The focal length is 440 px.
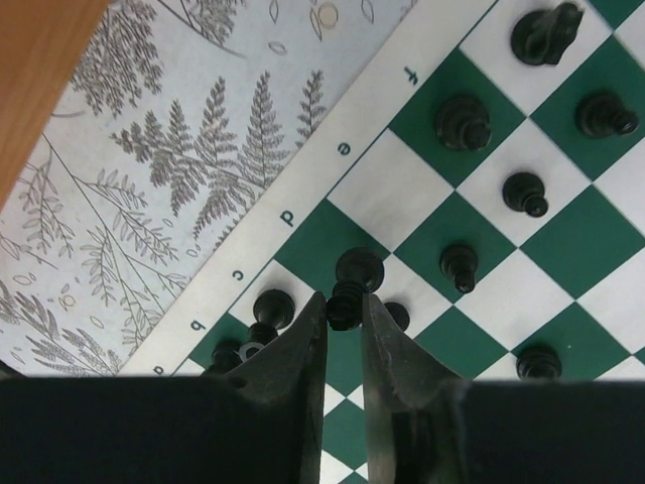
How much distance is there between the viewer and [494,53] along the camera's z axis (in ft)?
0.49

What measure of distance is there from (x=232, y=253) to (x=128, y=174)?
0.05 meters

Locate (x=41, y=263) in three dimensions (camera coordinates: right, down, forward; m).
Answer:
(-0.133, 0.010, 0.213)

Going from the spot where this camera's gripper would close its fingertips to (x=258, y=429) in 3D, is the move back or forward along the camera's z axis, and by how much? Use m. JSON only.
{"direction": "back", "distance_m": 0.103}

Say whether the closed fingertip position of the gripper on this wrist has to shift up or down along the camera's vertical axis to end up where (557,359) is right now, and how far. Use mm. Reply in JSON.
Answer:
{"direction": "down", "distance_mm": 33}

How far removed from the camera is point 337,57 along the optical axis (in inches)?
6.27

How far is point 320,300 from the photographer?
13.2cm

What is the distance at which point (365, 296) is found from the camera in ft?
0.44

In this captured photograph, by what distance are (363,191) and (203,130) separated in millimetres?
68

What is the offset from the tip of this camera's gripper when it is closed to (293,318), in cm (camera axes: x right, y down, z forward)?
(-2.1, 1.5, 5.3)

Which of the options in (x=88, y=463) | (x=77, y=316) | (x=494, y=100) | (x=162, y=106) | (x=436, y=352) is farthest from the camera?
(x=77, y=316)

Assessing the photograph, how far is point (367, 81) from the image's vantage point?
0.16 m

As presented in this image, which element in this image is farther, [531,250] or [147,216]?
[147,216]

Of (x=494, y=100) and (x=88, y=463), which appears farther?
(x=494, y=100)

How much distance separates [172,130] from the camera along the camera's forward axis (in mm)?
179

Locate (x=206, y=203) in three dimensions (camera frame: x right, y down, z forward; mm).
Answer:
(-49, -16, 189)

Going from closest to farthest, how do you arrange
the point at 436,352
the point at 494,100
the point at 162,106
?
the point at 494,100 → the point at 162,106 → the point at 436,352

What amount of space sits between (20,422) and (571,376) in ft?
0.72

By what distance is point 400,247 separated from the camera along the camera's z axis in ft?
0.60

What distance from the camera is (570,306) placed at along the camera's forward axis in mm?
182

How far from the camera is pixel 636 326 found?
181 mm

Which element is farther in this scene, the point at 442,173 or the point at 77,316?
the point at 77,316

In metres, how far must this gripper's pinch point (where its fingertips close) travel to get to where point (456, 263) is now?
0.05

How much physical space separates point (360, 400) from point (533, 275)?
0.10 m

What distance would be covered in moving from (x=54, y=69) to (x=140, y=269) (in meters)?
0.09

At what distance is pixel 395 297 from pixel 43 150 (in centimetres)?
16.3

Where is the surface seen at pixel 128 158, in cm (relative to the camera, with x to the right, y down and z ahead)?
(-8.0, -3.5, 18.6)
